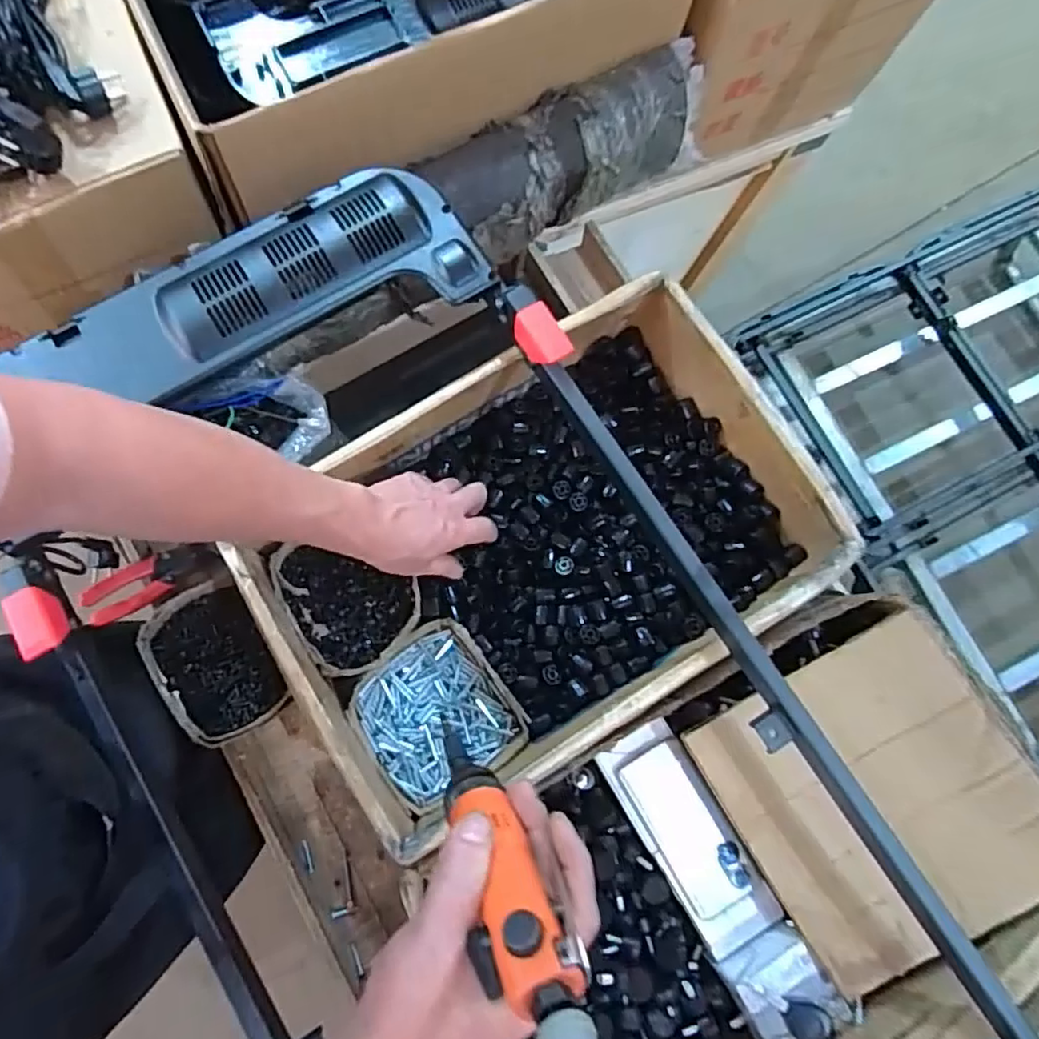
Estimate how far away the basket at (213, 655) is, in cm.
70.8
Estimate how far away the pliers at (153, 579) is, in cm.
75.3
